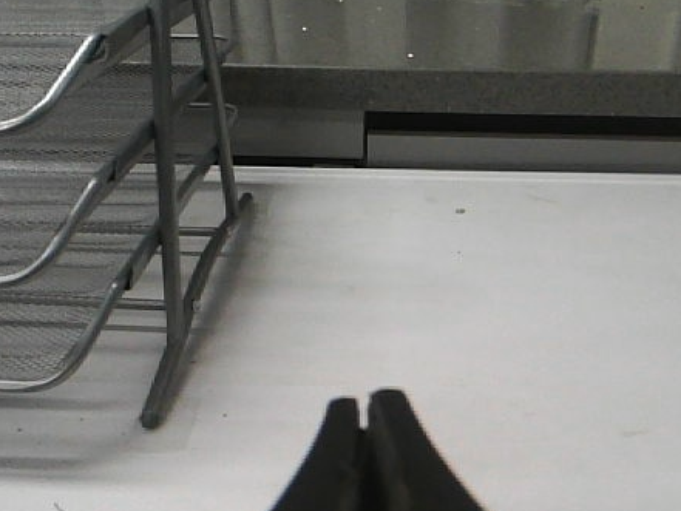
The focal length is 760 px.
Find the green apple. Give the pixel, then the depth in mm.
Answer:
not in this picture
